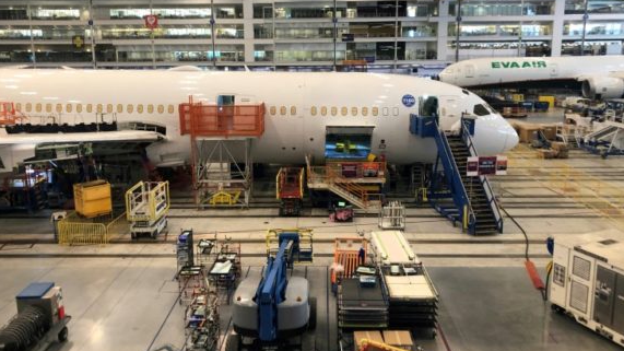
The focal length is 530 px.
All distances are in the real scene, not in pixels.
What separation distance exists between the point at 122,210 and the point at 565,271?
16.7 metres

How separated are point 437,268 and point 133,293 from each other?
8.85 meters

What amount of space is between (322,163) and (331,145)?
196cm

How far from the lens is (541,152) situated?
3414 cm

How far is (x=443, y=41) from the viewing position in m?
69.1

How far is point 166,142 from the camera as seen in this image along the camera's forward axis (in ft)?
75.7

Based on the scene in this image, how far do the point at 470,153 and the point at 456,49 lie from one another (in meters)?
49.6

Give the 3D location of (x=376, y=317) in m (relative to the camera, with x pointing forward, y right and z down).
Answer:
(11.29, 1.37, 3.02)

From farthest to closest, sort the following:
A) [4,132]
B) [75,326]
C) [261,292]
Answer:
[4,132]
[75,326]
[261,292]

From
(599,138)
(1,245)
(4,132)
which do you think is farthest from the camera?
(599,138)

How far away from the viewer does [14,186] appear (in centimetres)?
2151

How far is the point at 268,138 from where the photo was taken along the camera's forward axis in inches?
912

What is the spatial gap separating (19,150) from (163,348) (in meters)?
10.1

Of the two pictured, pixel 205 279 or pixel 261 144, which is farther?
pixel 261 144

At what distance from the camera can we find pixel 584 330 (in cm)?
1244

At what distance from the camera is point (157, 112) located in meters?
22.9

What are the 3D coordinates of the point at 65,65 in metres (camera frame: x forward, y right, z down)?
(69.92, -32.73, -14.63)

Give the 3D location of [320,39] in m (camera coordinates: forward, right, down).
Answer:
(68.23, 1.12, -17.45)

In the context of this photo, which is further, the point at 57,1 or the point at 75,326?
the point at 57,1

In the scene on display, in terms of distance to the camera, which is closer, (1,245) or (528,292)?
(528,292)

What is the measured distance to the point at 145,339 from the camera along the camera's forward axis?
11.9 metres

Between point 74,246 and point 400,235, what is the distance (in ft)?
35.9

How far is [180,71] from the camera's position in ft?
80.5
